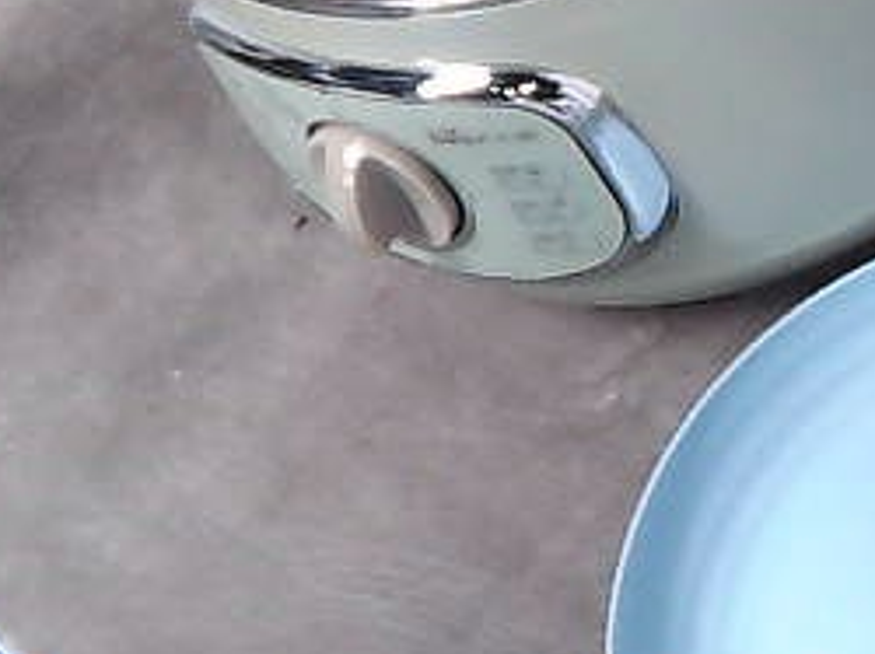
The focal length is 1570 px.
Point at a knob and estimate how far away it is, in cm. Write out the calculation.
Location: (383, 194)
Edge pixels: (310, 147), (450, 240)
Size in the image = √((450 - 310)² + (240 - 147)²) = 168 px
True size ≈ 3.7 cm
Distance = focal length · true size / size in the image = 1570 · 3.7 / 168 = 34.6 cm
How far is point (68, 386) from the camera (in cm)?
49.1
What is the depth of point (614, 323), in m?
0.429
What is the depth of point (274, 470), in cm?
44.9
